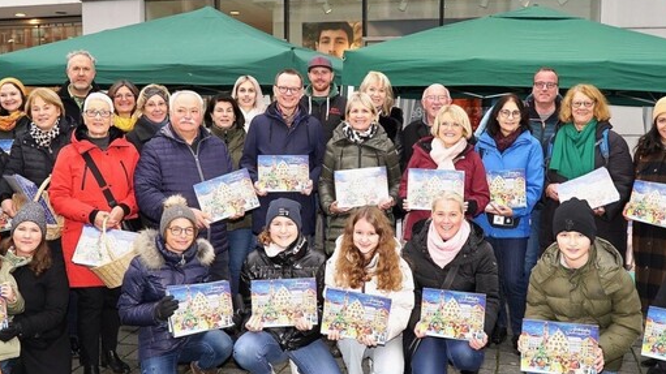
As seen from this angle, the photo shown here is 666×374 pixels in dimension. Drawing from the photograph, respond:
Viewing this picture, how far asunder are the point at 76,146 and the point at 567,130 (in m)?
3.57

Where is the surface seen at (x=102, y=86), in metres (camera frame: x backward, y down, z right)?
(-7.79, -1.09, -2.51)

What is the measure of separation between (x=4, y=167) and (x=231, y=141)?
5.80ft

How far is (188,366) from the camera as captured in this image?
5294mm

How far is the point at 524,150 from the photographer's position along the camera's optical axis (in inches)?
209

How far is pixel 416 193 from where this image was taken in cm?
504

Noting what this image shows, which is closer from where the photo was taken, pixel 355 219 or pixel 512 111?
pixel 355 219

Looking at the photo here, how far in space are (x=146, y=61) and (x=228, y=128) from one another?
1588 mm

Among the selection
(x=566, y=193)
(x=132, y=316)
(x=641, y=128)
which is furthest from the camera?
(x=641, y=128)

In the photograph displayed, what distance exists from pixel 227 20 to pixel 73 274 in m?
4.18

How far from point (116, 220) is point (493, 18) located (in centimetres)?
429

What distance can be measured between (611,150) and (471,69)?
4.67 ft

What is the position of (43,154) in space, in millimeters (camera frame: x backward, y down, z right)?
(-5046, -229, -2039)

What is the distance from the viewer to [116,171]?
4939mm

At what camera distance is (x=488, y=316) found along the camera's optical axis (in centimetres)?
441

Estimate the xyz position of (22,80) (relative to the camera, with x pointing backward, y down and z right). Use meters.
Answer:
(-7.50, -1.12, -3.25)

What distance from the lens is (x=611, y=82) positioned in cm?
597

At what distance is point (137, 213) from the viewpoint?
5.12 metres

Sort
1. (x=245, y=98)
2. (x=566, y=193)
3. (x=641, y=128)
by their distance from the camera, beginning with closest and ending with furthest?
1. (x=566, y=193)
2. (x=245, y=98)
3. (x=641, y=128)

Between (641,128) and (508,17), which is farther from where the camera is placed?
(641,128)

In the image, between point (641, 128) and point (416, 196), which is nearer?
point (416, 196)

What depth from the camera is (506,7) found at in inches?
468

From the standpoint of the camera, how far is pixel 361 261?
177 inches
